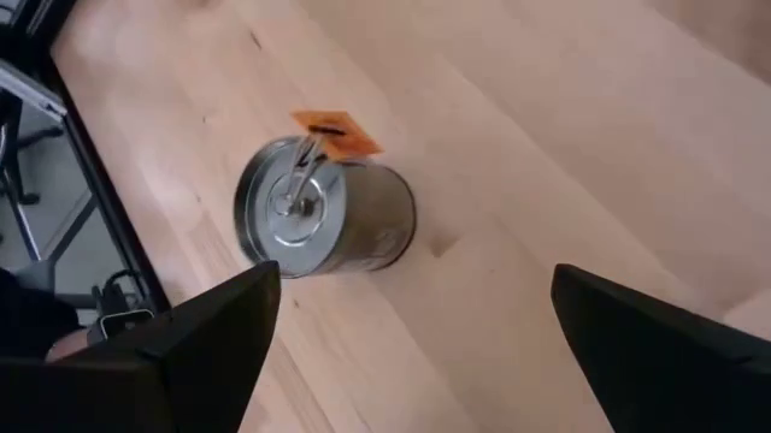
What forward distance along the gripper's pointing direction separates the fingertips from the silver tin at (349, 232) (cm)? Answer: 8.8
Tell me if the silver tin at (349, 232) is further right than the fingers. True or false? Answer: false
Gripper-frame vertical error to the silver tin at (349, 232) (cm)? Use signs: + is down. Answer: 2.3
